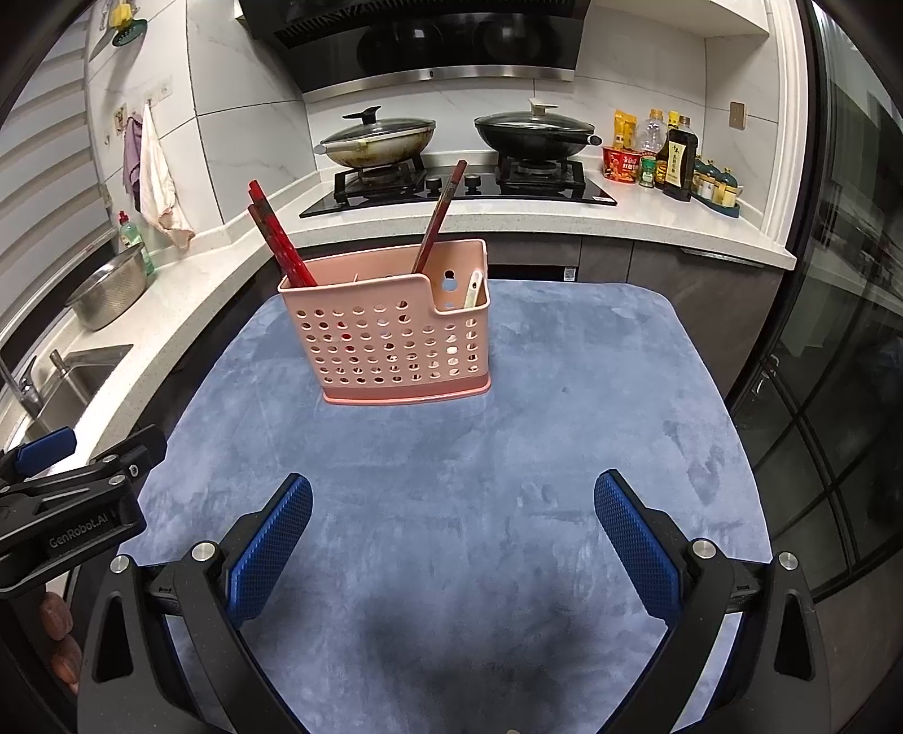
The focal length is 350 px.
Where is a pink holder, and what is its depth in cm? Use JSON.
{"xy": [384, 335], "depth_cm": 30.7}
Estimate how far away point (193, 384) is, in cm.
47.3
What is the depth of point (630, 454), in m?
0.30
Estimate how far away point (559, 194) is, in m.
0.71
